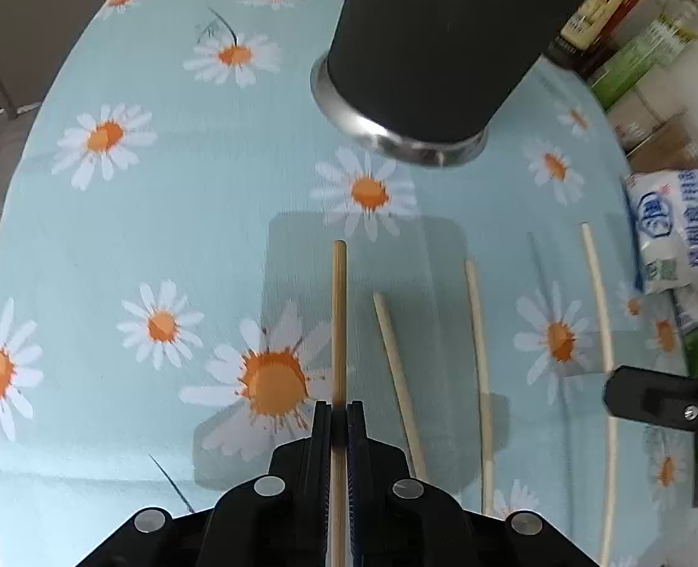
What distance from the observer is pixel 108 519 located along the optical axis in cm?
11.0

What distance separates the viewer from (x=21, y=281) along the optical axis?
13.2 cm

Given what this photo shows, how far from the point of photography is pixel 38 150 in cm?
15.6

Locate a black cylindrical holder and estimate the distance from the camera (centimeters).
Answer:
(456,22), 12.8 centimeters

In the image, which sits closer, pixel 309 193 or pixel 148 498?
pixel 148 498

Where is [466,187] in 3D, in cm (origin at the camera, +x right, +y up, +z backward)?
(6.8, 5.7, -21.0)

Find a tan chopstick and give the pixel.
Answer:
(337,338)

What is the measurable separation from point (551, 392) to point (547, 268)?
0.07 metres

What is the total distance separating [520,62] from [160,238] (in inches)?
7.40

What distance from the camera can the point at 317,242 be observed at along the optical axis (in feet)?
0.57

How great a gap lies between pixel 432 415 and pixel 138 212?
16.4cm

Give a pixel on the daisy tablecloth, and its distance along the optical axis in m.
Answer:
(141, 251), 0.153 m

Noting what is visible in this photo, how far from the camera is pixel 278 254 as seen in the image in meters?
0.17

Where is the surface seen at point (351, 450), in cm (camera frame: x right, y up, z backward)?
(0.1, -4.3, -9.3)

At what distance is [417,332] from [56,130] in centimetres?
23.2

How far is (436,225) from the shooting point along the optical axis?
0.638 ft

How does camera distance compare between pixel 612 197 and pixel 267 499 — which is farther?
pixel 612 197

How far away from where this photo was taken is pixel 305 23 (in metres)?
0.24

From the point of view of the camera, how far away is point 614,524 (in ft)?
0.53

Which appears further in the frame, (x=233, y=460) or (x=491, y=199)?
(x=491, y=199)
